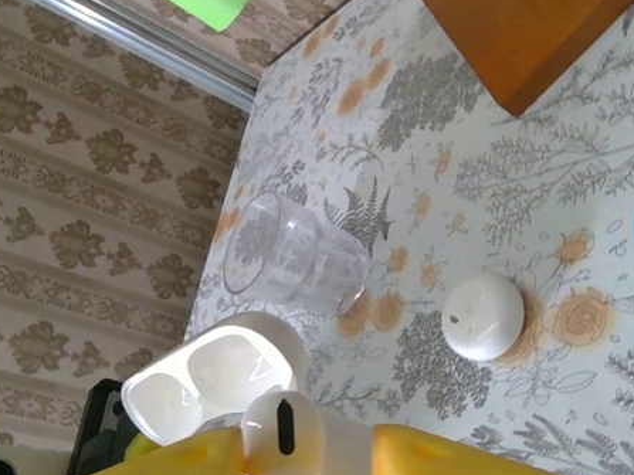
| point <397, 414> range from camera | 353 millimetres |
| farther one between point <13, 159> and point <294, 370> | point <13, 159> |
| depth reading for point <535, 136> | 341 millimetres |
